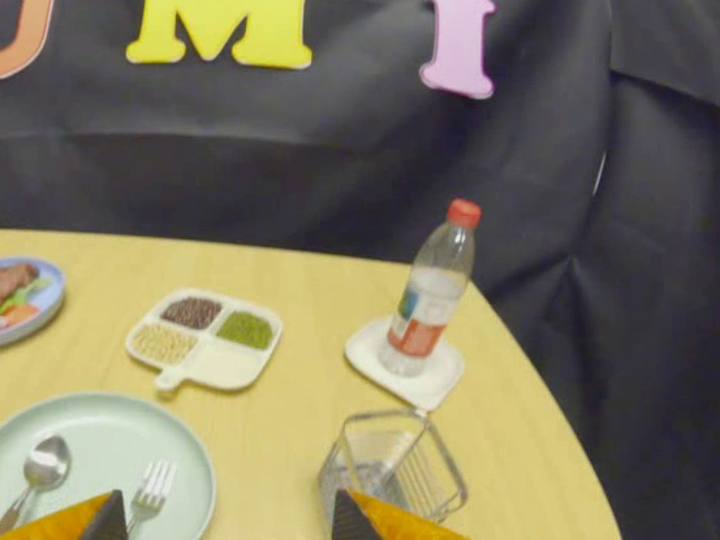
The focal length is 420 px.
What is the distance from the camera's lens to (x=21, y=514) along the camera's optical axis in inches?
7.15

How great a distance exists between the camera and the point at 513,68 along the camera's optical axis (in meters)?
0.760

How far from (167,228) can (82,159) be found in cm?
23.6

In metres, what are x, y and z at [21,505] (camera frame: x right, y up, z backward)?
(-0.243, -0.205, -0.187)

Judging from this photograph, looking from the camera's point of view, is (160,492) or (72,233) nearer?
(160,492)

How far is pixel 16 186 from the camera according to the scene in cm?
61.2

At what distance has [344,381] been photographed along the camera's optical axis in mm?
453

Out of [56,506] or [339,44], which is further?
[339,44]

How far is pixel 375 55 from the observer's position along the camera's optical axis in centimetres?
70.1

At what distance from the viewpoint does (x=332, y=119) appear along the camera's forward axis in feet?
2.422

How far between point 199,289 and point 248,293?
0.230 feet

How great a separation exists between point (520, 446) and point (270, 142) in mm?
679

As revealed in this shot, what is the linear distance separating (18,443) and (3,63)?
2.603ft

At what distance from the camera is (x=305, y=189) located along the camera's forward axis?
2.580 ft

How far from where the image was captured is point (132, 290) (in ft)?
1.711

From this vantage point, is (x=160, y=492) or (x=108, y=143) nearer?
(x=160, y=492)

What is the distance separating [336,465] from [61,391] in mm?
287

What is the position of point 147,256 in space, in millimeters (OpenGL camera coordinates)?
(-344, 31, -627)

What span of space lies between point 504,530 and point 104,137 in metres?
0.891

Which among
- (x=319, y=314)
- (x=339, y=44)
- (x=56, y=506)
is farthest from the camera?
(x=339, y=44)

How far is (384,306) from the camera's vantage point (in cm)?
63.5

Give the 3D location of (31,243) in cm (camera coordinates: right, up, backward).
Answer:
(-56.7, 7.1, -57.4)

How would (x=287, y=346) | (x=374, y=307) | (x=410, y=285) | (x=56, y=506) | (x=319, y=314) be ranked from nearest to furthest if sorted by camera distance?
(x=56, y=506) < (x=410, y=285) < (x=287, y=346) < (x=319, y=314) < (x=374, y=307)
